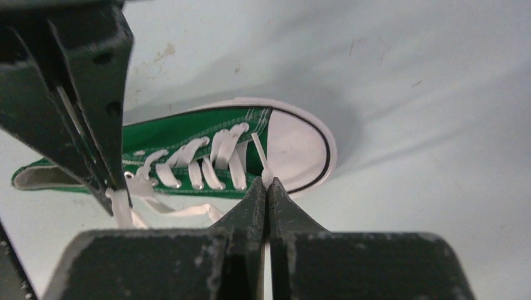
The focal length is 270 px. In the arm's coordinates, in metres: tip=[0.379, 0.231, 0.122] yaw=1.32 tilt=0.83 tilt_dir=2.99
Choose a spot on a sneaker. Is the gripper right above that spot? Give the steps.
Sneaker: at (196, 150)
Spot straight below the gripper: (277, 166)
Error right in the image ≈ -0.061 m
Error up in the image ≈ 0.014 m
Image right, in the arm's axes = (cos(yaw), sin(yaw)) = (cos(1.32), sin(1.32)) = (0.248, 0.969)
Image up, in the arm's axes = (-sin(yaw), cos(yaw)) = (-0.969, 0.248)
Move = error right × image right + error up × image up = -0.061 × (0.248, 0.969) + 0.014 × (-0.969, 0.248) = (-0.029, -0.056) m
New position = tip + move = (0.379, 0.231) + (-0.029, -0.056) = (0.350, 0.175) m
Distance to move = √((-0.029)² + (-0.056)²) = 0.063 m
Lined up (within 0.02 m)? 0.063 ≥ 0.02, so no
